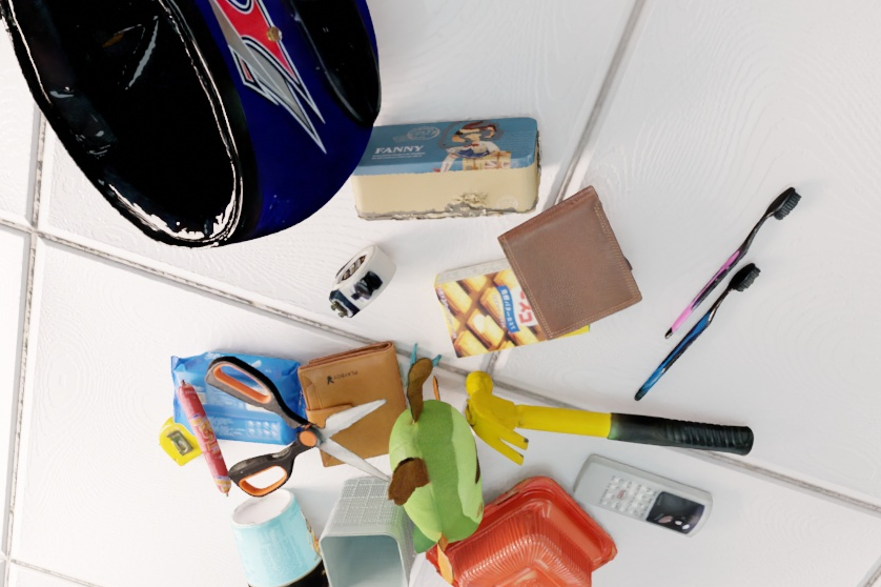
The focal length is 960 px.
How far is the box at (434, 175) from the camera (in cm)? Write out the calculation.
Edges: (351, 179), (539, 167)
True size ≈ 17.1 cm
Apparent size = √((539 - 351)² + (179 - 167)²) = 188 px
Distance from the camera = focal length · true size / apparent size = 960 · 17.1 / 188 = 87.3 cm
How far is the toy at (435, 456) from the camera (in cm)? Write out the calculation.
Edges: (426, 357), (448, 582)
True size ≈ 22.8 cm
Apparent size = √((448 - 426)² + (582 - 357)²) = 226 px
Distance from the camera = focal length · true size / apparent size = 960 · 22.8 / 226 = 96.8 cm
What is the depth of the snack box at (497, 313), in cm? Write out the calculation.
Edges: (474, 264), (502, 350)
True size ≈ 9.0 cm
Apparent size = √((502 - 474)² + (350 - 264)²) = 90 px
Distance from the camera = focal length · true size / apparent size = 960 · 9.0 / 90 = 96.0 cm
